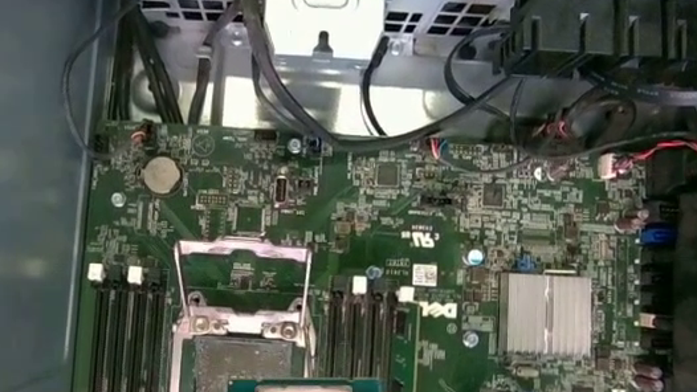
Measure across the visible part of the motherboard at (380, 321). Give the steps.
Real span ≈ 30.1 cm
Edge pixels: (79, 305), (640, 336)
Span in pixels = √((640 − 79)² + (336 − 305)²) = 562 px
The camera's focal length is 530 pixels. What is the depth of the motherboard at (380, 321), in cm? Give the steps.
Depth = focal length × real span / span in pixels = 530 × 30.1 / 562 = 28.4 cm
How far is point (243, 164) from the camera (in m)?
0.289
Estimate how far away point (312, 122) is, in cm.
25.2
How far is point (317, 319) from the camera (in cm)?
28.1
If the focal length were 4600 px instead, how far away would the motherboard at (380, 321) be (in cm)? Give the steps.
Depth = focal length × real span / span in pixels = 4600 × 30.1 / 562 = 246.4 cm
